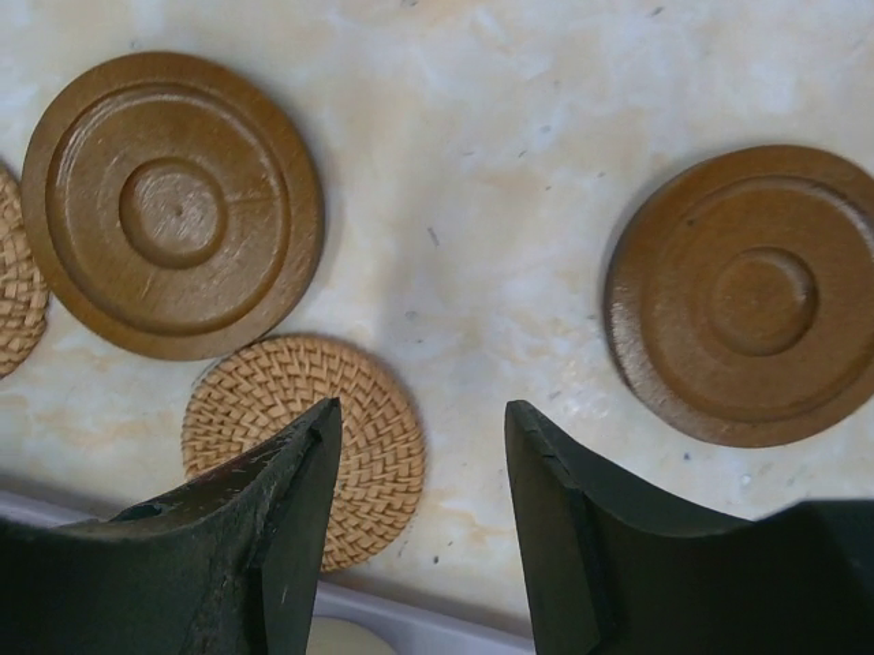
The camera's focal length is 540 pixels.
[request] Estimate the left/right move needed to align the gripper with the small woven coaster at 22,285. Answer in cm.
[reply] 15.6cm left
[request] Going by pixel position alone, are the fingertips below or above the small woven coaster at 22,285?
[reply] below
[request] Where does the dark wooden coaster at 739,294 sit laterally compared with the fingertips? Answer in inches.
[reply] 4.5in right
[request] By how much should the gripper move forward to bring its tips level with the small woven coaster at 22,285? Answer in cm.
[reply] 6.5cm
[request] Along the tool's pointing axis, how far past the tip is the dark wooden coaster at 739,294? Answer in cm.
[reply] 5.5cm
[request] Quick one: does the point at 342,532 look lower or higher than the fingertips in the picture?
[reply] lower
